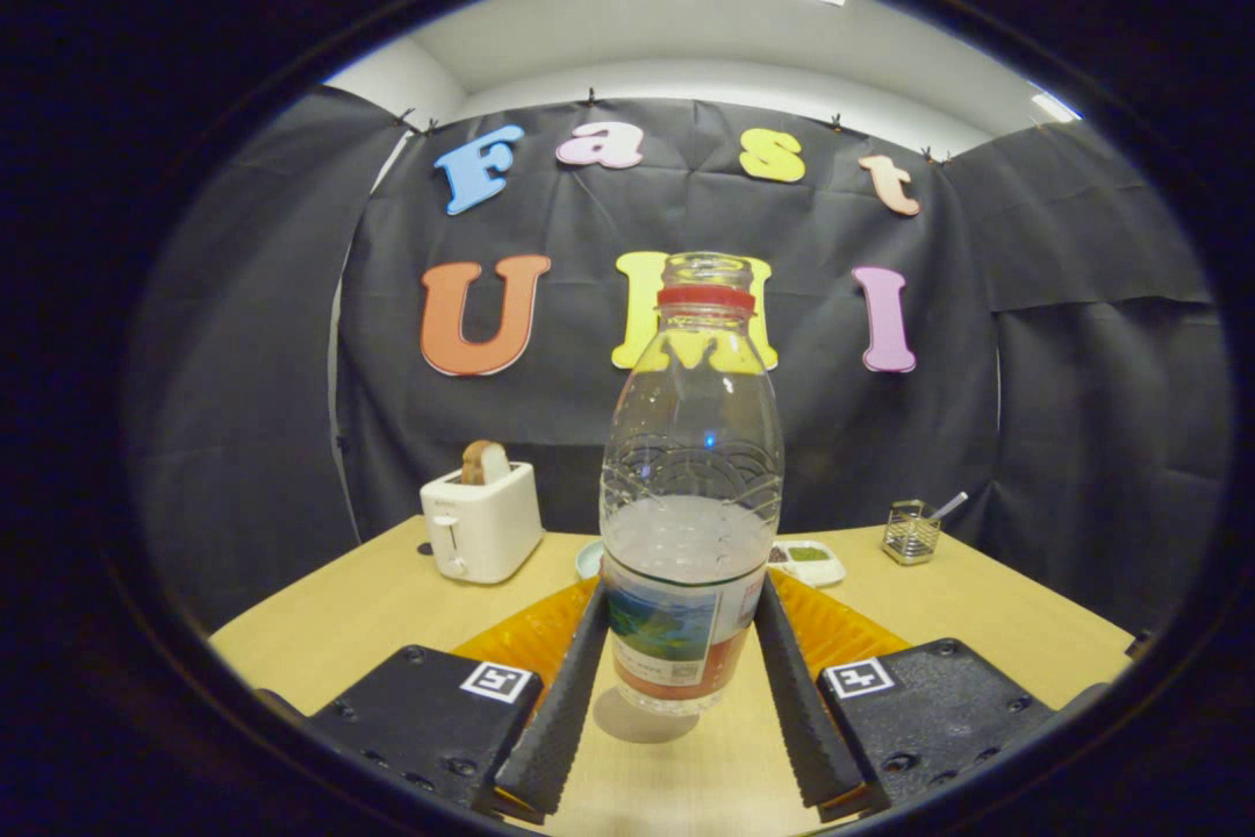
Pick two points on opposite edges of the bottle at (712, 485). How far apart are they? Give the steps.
Actual size ≈ 5.5 cm
Opposite edges: (602, 474), (782, 493)
Size in pixels = √((782 - 602)² + (493 - 474)²) = 181 px
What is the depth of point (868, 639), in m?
0.088
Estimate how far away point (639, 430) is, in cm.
10.8
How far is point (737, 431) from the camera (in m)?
0.105
